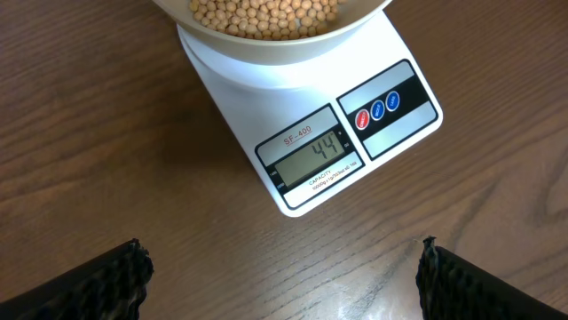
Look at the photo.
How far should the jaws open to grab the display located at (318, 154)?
Approximately 0.8 inches
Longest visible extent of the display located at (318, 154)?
Approximately 2.0 inches
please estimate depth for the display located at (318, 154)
Approximately 8.5 inches
